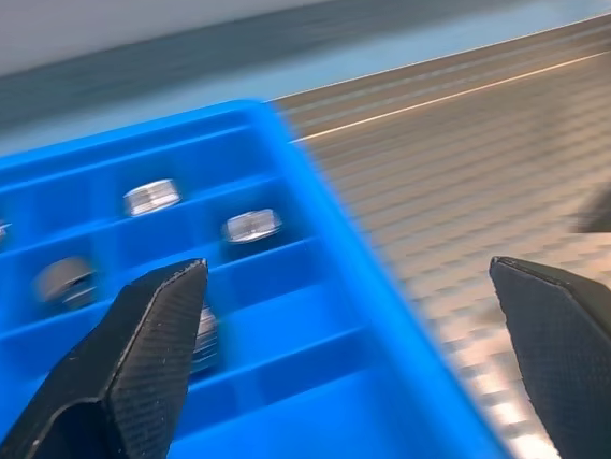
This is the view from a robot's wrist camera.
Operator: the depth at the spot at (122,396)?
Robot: 2.4 inches from the camera.
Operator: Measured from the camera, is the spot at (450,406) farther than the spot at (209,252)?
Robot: No.
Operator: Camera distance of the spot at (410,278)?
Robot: Roughly 10.0 inches.
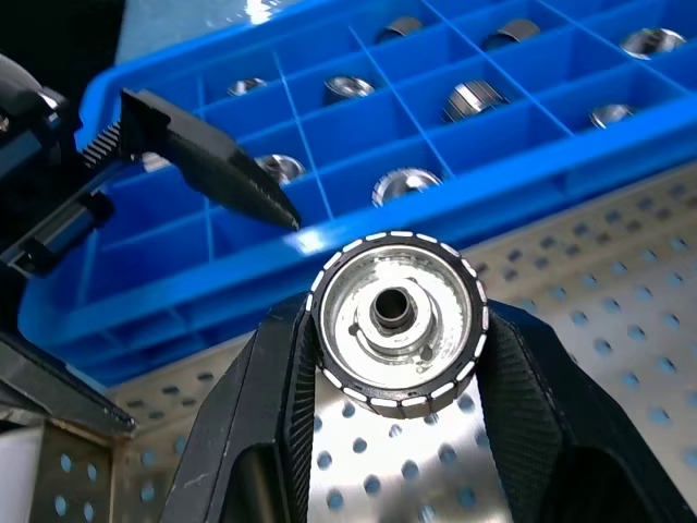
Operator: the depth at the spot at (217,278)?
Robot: 6.3 inches from the camera.
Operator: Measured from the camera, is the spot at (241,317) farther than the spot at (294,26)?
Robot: No.
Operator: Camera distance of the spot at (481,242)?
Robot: Roughly 7.1 inches.
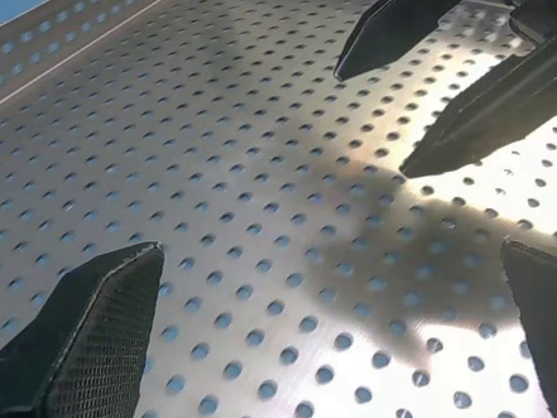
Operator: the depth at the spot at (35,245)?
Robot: 9.3 inches from the camera.
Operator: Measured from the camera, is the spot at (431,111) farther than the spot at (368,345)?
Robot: Yes.
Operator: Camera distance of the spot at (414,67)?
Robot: Roughly 12.3 inches.
